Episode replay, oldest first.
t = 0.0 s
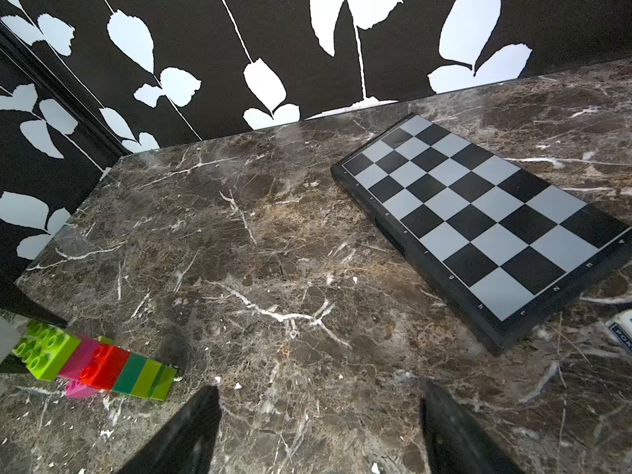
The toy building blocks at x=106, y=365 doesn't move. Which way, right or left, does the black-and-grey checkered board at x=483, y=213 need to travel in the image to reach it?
Left
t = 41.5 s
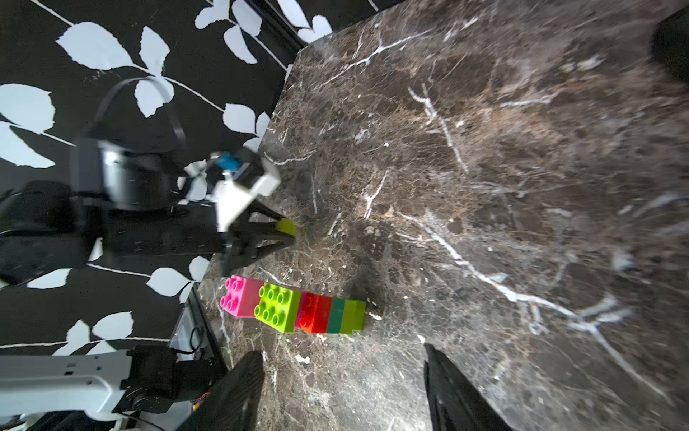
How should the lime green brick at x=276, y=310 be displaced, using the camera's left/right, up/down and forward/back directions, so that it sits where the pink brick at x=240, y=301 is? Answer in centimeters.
Left: 3.5 centimeters, up: 0.4 centimeters and forward: 0.9 centimeters
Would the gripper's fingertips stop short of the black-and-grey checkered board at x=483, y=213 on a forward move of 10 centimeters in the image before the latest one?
Yes
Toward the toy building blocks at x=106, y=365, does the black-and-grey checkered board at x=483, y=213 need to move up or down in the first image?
Down
